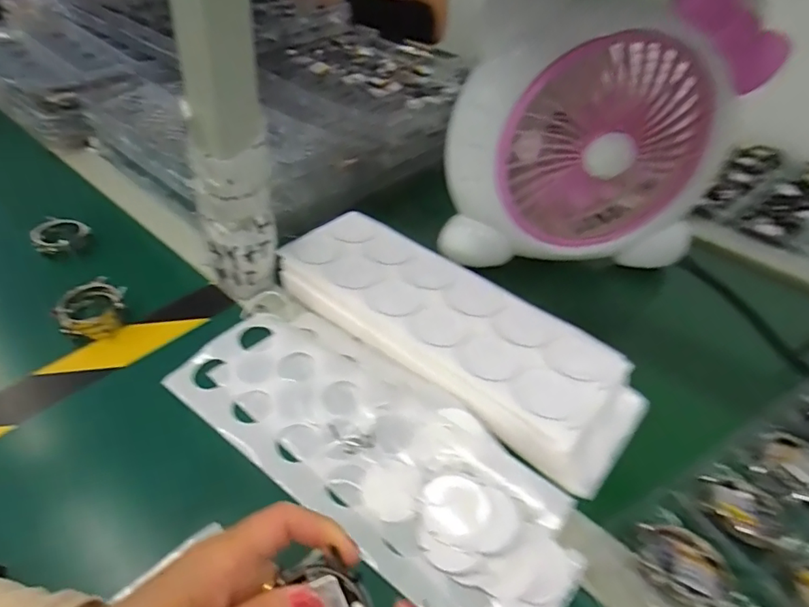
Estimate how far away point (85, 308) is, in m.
0.421
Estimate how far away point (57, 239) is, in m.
0.504
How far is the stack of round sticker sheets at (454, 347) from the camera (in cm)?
42.6
